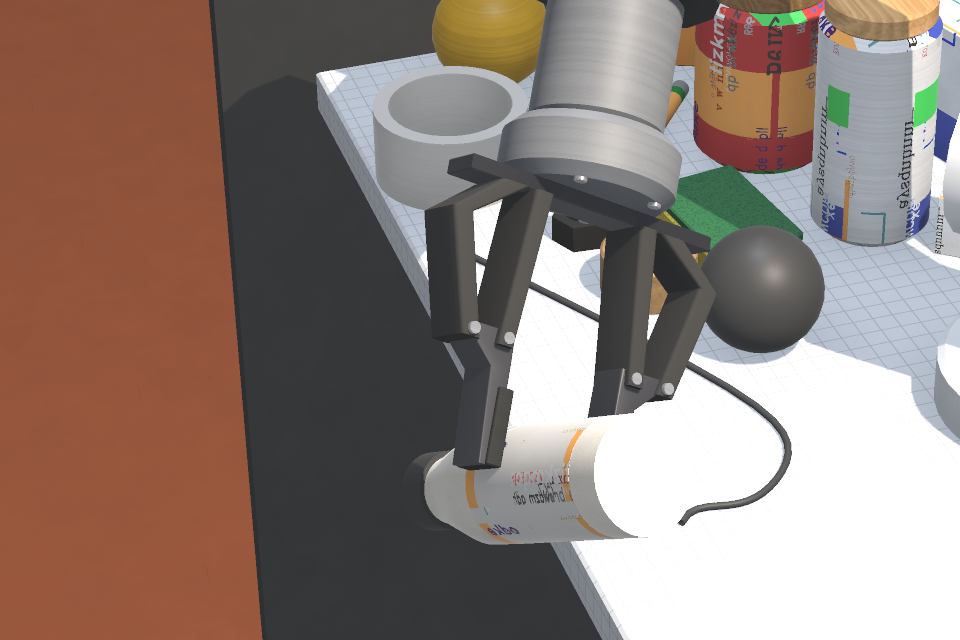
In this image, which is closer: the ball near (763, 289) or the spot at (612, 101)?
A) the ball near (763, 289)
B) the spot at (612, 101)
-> B)
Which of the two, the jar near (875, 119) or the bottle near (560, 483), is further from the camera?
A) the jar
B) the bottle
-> A)
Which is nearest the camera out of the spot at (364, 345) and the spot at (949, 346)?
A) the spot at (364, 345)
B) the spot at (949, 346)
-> B)
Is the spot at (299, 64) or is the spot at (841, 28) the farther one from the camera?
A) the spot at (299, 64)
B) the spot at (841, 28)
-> A)
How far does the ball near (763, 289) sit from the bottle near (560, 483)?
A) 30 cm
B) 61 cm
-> B)
